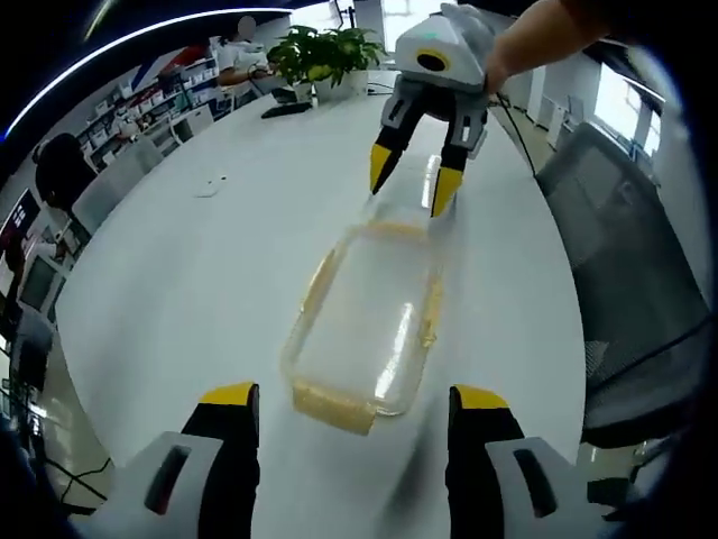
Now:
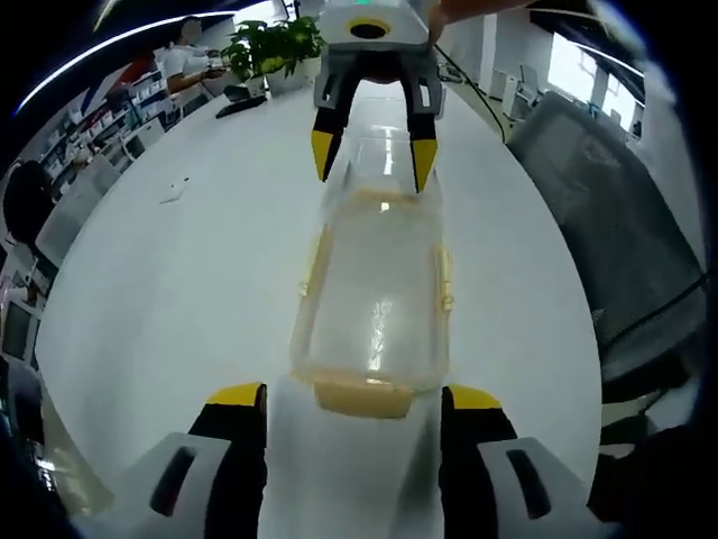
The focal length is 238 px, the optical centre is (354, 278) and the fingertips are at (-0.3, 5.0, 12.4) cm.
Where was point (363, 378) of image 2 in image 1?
[338, 393]
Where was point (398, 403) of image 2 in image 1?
[365, 420]
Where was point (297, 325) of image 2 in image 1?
[291, 336]
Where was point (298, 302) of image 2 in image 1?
[297, 316]
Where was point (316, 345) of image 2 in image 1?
[304, 357]
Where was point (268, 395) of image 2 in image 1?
[260, 395]
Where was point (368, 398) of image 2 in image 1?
[338, 410]
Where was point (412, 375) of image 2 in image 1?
[383, 397]
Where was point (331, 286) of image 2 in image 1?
[329, 306]
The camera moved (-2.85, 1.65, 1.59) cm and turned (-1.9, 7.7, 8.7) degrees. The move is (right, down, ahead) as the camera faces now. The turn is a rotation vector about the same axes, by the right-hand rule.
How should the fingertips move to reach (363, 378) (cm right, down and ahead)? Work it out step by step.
Match in image 1: (338, 393)
Lens distortion: small
With the camera's turn undone = (338, 393) rotated by (1.9, -7.7, -8.7) degrees = (323, 388)
Shift in x = 323 - 363 = -40 px
Pixels from centre = 323 - 354 = -31 px
Depth = (focal length * move right - pixels from centre * move ahead) / shift = (238 * (-2.85) - (-31) * 1.59) / (-40) = (-678.3 - (-49.29)) / (-40) = -629.01 / (-40) = 15.7 cm
Right of the camera ≈ 0.6 cm
Down from the camera ≈ 7.0 cm
Offset = (right, down, depth) - fingertips = (0.6, 7.0, 15.7) - (-0.3, 5.0, 12.4) = (0.9, 2.0, 3.3) cm
Between the fingers? no
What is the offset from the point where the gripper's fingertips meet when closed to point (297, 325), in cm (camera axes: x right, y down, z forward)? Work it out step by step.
Match in image 1: (291, 336)
Lens distortion: small
With the camera's turn undone = (291, 336) rotated by (1.9, -7.7, -8.7) degrees = (266, 342)
Shift in x = 266 - 297 = -31 px
Pixels from centre = 266 - 354 = -88 px
Depth = (focal length * move right - pixels from centre * move ahead) / shift = (238 * (-2.85) - (-88) * 1.59) / (-31) = (-678.3 - (-139.92)) / (-31) = -538.38 / (-31) = 17.4 cm
Right of the camera = (x - centre x) * depth / focal length = (297 - 354) * 17.4 / 238 = -4.2 cm
Down from the camera = (y - centre y) * depth / focal length = (325 - 278) * 17.4 / 238 = 3.4 cm
Offset = (right, down, depth) - fingertips = (-4.2, 3.4, 17.4) - (-0.3, 5.0, 12.4) = (-3.9, -1.6, 5.0) cm
Between the fingers? no
